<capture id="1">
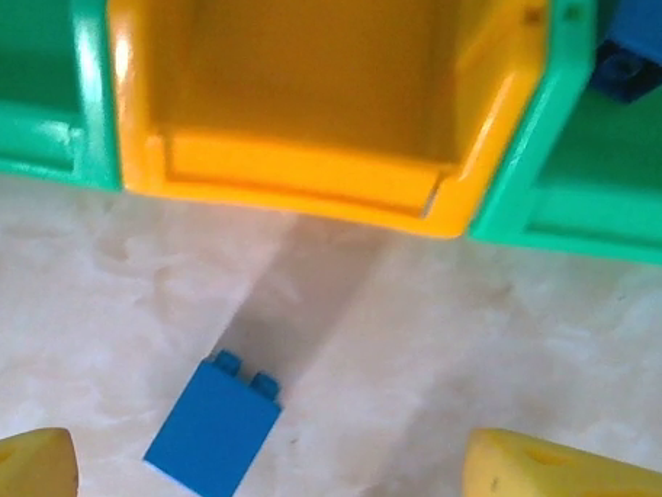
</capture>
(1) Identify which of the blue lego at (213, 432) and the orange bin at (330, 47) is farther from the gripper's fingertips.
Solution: orange bin
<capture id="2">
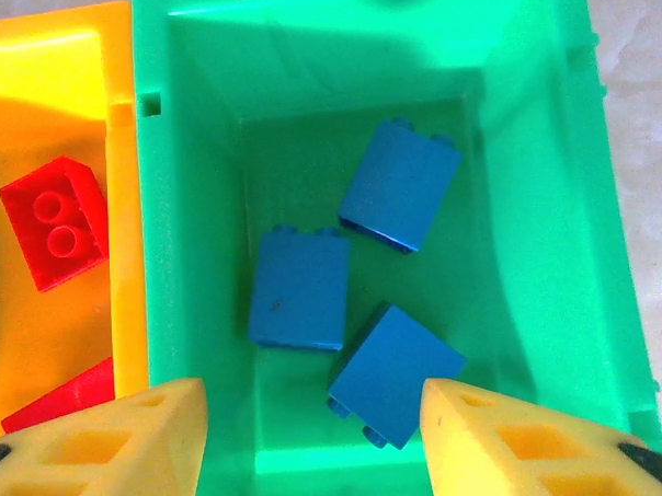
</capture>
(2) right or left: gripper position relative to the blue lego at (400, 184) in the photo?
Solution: left
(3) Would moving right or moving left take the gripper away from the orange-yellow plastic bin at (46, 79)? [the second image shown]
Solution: right
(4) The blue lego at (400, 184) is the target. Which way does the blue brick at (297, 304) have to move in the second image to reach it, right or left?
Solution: right
